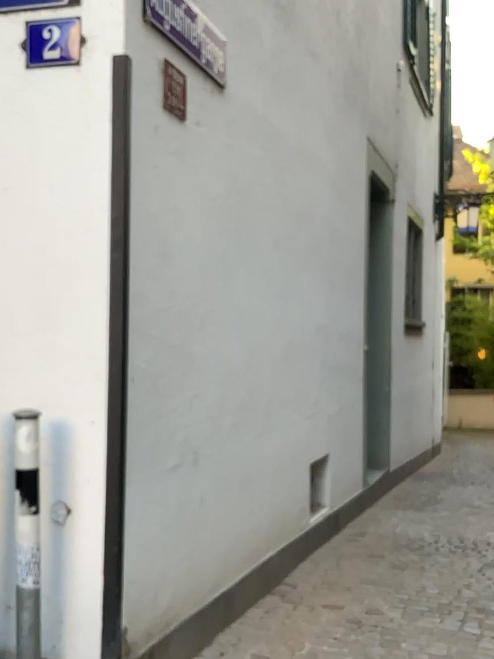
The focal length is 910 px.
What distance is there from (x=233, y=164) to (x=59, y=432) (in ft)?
5.52

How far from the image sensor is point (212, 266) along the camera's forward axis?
3.94m

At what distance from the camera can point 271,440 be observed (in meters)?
4.87

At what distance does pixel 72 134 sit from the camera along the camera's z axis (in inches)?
121

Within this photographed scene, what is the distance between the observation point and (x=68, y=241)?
3065 mm

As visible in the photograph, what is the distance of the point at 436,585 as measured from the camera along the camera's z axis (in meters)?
4.90

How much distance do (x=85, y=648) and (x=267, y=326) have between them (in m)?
2.20

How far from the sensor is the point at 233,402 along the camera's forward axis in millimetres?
4228

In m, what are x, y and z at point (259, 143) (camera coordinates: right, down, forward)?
(0.06, -0.93, 4.61)

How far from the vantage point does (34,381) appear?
310 centimetres

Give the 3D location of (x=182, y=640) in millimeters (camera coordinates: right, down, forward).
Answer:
(-258, 1238, 3604)

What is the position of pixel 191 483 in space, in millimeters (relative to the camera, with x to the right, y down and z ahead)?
(-228, 624, 3695)

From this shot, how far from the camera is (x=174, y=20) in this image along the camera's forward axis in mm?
3486

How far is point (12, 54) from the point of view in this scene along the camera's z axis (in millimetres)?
3157
